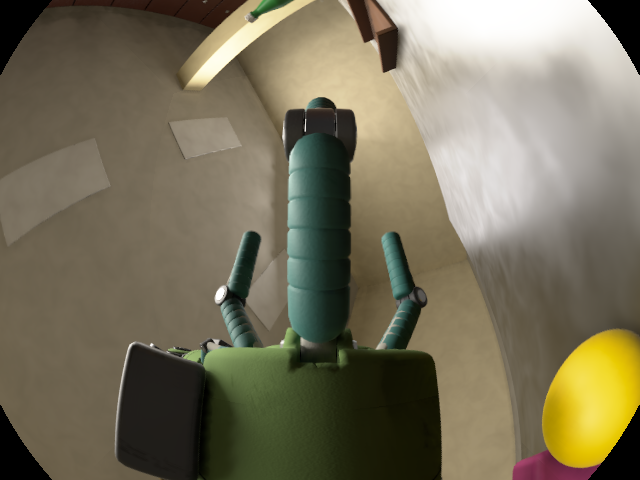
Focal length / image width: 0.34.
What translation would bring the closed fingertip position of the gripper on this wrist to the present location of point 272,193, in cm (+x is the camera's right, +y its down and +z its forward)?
(-94.5, -90.3, 404.2)

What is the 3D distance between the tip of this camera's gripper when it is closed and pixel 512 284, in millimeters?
236

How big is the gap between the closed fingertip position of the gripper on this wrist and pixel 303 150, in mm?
90

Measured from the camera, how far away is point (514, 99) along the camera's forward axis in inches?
2.88

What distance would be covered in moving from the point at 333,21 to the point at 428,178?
447.6 centimetres

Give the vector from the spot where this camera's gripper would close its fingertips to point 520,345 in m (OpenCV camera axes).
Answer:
(0.231, 0.144, 0.021)

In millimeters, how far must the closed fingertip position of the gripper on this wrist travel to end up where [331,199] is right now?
91

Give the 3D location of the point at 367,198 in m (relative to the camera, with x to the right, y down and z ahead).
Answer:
(1.170, -1.022, 5.188)

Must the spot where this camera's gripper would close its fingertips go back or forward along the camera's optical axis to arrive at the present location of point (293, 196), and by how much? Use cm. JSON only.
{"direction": "back", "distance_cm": 8.8}

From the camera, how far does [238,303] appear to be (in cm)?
11.6

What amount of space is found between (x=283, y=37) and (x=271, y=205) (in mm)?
4426

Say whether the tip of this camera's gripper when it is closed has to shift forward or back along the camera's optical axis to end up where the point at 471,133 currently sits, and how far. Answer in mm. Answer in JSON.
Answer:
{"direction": "forward", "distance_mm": 44}

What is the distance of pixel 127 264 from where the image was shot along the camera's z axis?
1590 mm

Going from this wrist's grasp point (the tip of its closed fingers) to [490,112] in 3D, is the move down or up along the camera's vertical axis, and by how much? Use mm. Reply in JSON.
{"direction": "up", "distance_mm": 79}

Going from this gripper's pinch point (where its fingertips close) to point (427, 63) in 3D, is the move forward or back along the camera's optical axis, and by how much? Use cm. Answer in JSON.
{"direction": "forward", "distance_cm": 5.1}

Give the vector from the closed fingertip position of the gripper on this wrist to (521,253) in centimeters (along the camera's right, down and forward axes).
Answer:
(18.8, 3.5, 1.0)

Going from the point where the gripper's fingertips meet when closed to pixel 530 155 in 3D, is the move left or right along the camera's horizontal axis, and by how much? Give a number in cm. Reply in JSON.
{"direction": "right", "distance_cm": 13.4}

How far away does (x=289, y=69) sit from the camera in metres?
4.128

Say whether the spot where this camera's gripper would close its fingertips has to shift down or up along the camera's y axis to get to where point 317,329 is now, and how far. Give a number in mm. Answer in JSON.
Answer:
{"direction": "down", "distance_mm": 40}

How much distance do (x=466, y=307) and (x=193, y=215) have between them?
529.0 cm
